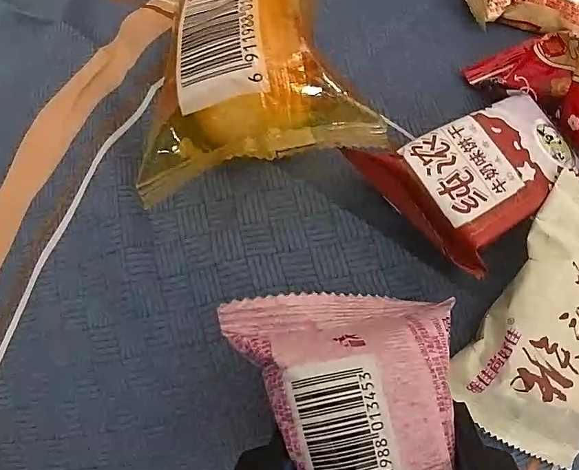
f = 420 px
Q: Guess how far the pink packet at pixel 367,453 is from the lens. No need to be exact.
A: 81 mm
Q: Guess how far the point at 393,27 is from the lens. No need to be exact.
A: 168 mm
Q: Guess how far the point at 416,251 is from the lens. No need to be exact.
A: 133 mm
